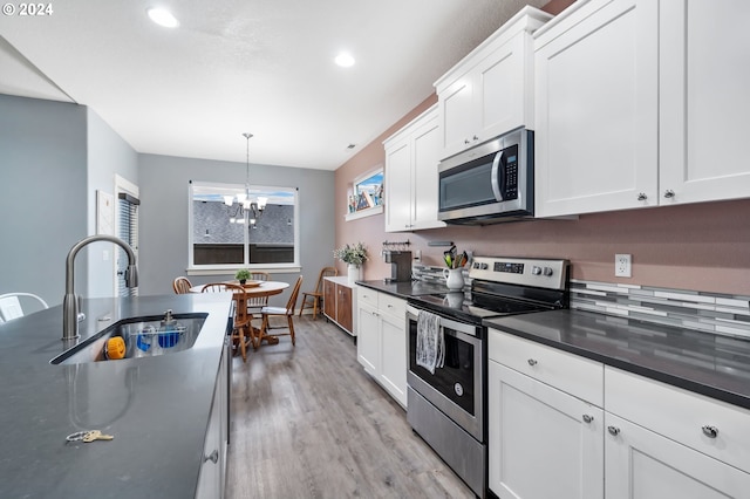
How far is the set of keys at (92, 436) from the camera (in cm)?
61.0
